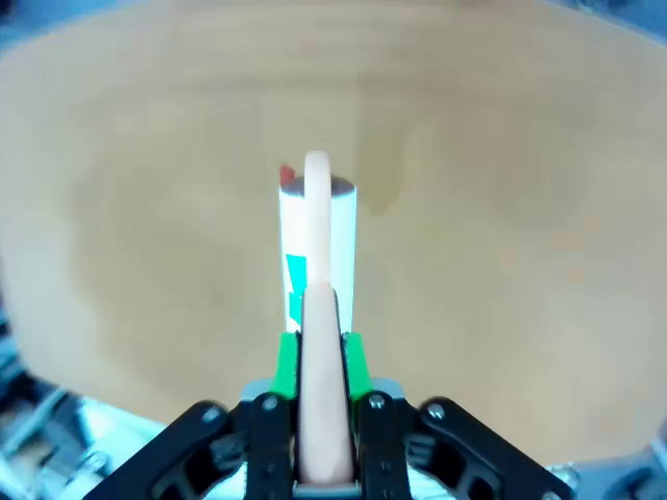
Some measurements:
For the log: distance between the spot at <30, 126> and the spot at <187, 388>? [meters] 0.468 m
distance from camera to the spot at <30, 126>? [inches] 16.2 in
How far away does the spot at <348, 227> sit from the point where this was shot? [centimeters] 18.4 cm
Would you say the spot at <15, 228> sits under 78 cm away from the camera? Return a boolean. true
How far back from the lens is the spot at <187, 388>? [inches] 19.7 in
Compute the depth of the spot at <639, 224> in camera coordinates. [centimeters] 31.3 cm
